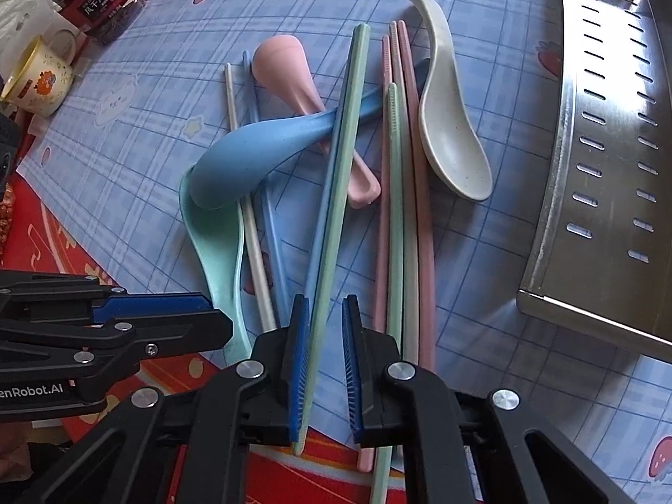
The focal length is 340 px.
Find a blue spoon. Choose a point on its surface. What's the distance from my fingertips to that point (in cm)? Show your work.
Where the fingertips would meet: pixel (326, 310), depth ≈ 12.9 cm
Blue spoon: pixel (234, 166), depth ≈ 16.5 cm
Ahead = object depth - fingertip depth = 16.5 - 12.9 = 3.6 cm
Right of the fingertips ≈ -4.6 cm
Down from the fingertips ≈ -6.1 cm
Straight-line distance = √(ahead² + right² + down²) = √(3.6² + (-4.6)² + (-6.1)²) = 8.4 cm
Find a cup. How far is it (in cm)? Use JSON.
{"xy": [47, 72], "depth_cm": 29.5}
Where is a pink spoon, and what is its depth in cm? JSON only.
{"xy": [280, 67], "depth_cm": 18.8}
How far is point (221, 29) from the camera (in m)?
0.249
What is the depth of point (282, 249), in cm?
17.5
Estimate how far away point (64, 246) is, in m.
0.253
